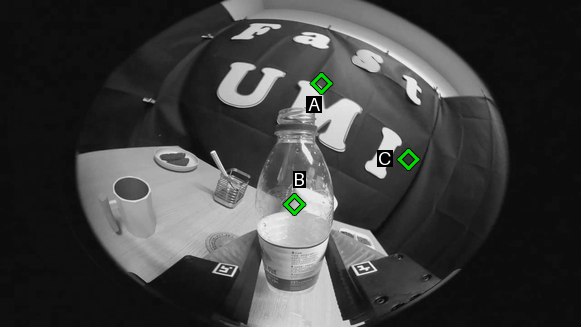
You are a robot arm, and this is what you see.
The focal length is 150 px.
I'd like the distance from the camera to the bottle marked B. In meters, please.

approx. 0.095m

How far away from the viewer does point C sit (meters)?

approx. 0.674m

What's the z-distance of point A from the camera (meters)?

approx. 0.601m

